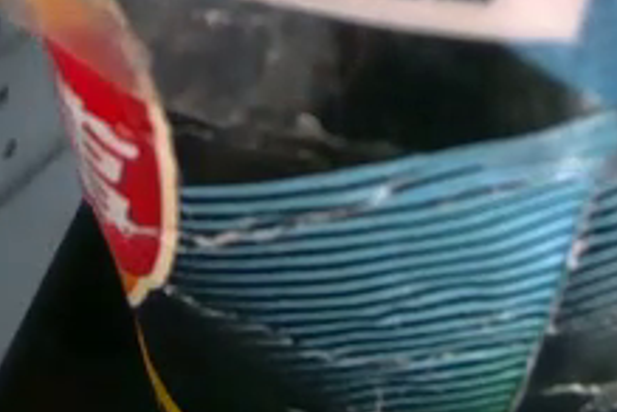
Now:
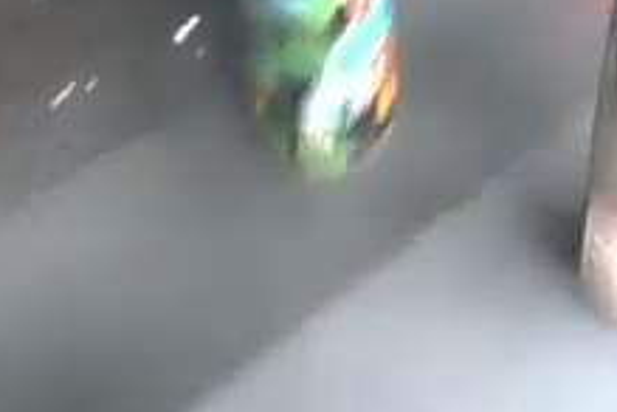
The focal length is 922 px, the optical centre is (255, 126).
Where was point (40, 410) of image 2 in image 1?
out of view
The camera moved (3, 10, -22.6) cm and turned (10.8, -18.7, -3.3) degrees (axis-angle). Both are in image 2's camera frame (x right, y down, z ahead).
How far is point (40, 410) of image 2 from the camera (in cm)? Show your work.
Match in image 1: out of view, so can't triangulate
Estimated depth ≈ 33.7 cm
